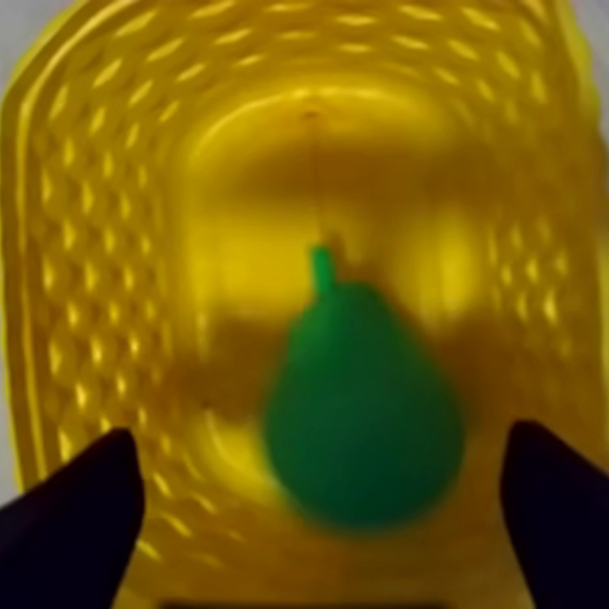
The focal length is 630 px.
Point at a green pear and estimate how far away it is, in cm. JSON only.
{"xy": [360, 423], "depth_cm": 25.2}
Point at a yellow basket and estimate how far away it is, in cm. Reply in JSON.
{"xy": [29, 243], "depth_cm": 17.9}
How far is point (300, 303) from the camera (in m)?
0.261
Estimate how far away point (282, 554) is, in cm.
22.7
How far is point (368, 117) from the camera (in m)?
0.256
